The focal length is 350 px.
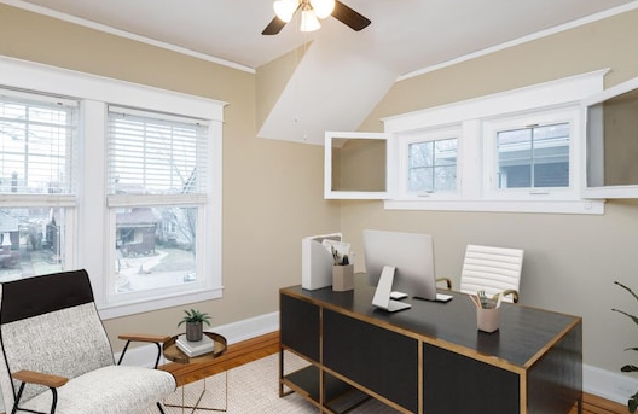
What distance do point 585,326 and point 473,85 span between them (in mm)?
2137

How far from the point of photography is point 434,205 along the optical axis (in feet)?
11.7

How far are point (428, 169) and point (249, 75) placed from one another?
2101 millimetres

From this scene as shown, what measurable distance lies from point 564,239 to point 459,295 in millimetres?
1106

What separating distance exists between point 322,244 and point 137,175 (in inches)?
68.3

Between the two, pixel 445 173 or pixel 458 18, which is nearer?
pixel 458 18

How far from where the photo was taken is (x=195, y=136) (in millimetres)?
3275

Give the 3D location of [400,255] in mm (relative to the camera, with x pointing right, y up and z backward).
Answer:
(465, -275, -2059)

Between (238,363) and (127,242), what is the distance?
142cm

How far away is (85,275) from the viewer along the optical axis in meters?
2.30

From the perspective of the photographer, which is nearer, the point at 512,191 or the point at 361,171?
the point at 512,191

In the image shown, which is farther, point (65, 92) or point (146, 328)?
point (146, 328)

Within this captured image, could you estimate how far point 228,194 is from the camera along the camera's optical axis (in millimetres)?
3447

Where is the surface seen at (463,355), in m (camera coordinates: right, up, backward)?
(0.61, -0.63, -1.55)

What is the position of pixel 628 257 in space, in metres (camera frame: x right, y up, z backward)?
(2.12, -0.34, -2.54)

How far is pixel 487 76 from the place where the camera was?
124 inches

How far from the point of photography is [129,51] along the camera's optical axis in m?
2.79

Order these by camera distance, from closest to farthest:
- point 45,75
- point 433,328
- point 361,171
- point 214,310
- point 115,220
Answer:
point 433,328 → point 45,75 → point 115,220 → point 214,310 → point 361,171

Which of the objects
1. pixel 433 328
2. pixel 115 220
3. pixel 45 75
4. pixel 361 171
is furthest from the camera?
pixel 361 171

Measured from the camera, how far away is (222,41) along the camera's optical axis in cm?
296

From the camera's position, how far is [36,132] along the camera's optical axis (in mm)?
2436

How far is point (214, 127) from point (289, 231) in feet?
4.60

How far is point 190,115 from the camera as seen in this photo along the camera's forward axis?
314cm
